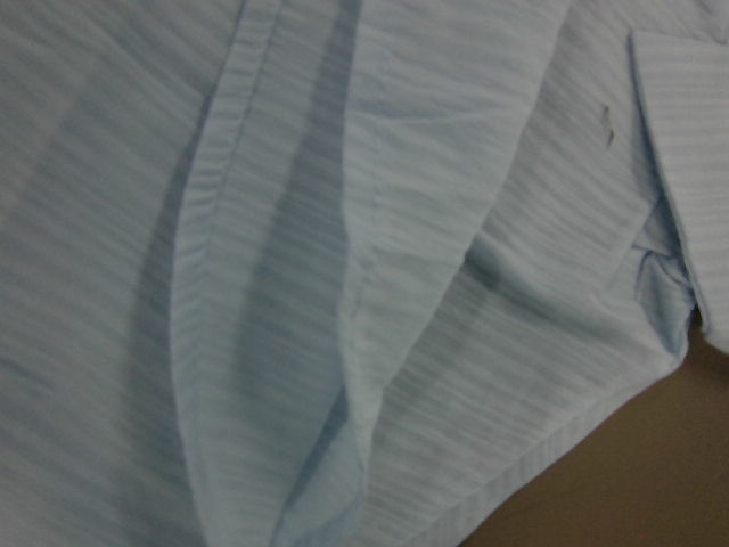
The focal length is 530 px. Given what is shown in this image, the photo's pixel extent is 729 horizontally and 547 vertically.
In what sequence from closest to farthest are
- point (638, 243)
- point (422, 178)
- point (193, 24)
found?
point (193, 24) < point (422, 178) < point (638, 243)

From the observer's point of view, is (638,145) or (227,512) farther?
(638,145)

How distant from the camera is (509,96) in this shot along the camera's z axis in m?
0.153

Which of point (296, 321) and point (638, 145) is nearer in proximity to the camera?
point (296, 321)

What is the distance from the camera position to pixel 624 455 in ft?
0.580

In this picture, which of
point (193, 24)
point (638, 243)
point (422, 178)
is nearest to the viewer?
point (193, 24)

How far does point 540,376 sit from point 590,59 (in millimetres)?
98

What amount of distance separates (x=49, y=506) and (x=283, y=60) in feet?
0.409

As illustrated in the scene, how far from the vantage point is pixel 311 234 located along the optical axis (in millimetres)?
140

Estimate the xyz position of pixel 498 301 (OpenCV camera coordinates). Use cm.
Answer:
(3.9, 0.9, 15.7)

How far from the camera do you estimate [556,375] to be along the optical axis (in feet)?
0.539

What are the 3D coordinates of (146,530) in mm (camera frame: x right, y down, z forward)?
(-57, 67, 136)

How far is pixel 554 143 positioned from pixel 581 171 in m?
0.013

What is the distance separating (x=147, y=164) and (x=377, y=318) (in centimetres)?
7.1

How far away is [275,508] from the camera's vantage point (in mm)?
145

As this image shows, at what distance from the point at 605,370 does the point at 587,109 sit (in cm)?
8.2

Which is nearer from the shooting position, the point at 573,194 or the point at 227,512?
the point at 227,512

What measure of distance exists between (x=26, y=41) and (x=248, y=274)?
0.072 m

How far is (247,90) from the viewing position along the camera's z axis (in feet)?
0.431

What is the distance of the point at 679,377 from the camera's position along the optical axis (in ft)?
0.591

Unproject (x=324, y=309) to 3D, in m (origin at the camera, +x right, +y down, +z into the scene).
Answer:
(-0.011, 0.010, 0.143)

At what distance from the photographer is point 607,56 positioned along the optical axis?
16.1 cm

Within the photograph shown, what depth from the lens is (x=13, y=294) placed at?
12.3 cm
